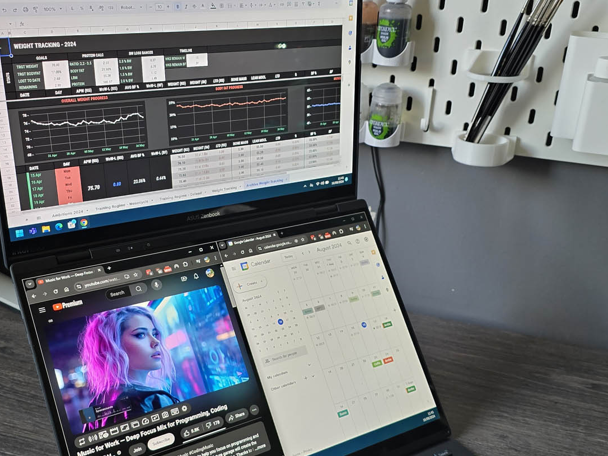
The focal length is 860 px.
Q1. Which is at a greater distance from the camera, the laptop lower screen at (223,371) or the green-labeled paint bottle at (394,18)?
A1. For the laptop lower screen at (223,371) versus the green-labeled paint bottle at (394,18), the deeper object is the green-labeled paint bottle.

